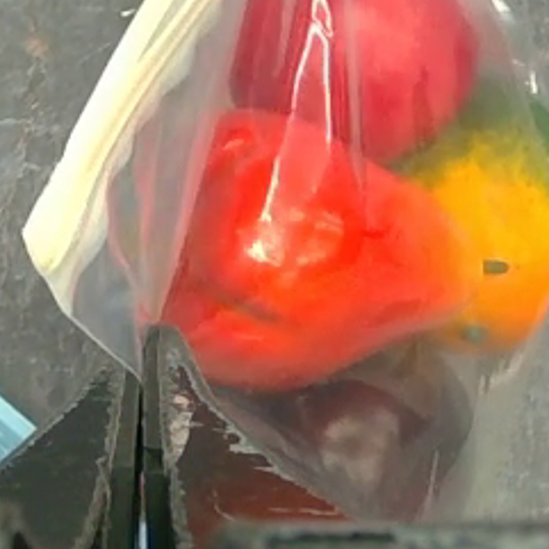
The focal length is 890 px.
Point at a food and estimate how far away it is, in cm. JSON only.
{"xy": [317, 258], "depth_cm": 17.6}
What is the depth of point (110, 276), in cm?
13.8
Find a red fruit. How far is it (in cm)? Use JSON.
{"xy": [358, 42], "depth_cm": 19.4}
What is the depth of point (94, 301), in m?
0.133
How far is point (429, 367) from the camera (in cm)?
21.4
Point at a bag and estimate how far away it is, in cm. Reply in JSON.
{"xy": [313, 171], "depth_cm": 18.0}
